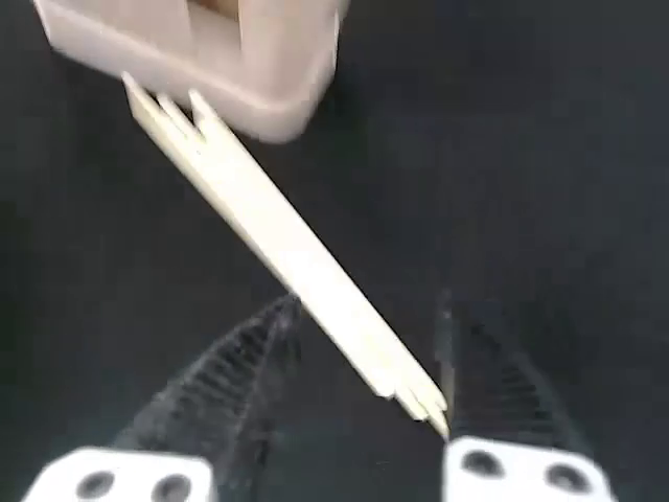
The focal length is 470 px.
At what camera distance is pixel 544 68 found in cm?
26.8

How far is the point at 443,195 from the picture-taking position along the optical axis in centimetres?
24.5

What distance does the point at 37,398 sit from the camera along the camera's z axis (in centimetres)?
19.8

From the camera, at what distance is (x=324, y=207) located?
0.766 ft

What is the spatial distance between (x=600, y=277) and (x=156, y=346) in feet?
0.739

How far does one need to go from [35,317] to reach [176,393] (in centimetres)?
14.5

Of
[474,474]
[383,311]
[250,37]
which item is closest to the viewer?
[474,474]

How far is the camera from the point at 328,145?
240 mm

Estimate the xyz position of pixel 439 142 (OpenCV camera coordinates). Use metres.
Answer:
(0.058, -0.054, 0.250)

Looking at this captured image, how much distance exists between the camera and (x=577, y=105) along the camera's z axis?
0.879 feet

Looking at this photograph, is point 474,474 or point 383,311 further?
point 383,311

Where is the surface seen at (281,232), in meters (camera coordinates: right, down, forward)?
(-0.022, -0.006, 0.226)

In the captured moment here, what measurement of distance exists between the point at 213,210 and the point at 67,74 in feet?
0.305

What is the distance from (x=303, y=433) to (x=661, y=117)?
0.868ft

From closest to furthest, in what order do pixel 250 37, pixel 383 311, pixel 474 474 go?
pixel 474 474, pixel 250 37, pixel 383 311

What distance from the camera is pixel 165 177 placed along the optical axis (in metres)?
0.223

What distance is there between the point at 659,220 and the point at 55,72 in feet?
1.049

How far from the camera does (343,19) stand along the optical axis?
254 mm

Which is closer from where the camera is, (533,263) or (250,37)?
(250,37)

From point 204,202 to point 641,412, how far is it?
24.4cm

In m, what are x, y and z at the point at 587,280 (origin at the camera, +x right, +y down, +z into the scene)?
(0.136, 0.019, 0.251)

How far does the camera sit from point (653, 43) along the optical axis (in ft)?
0.925

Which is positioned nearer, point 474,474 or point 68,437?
point 474,474
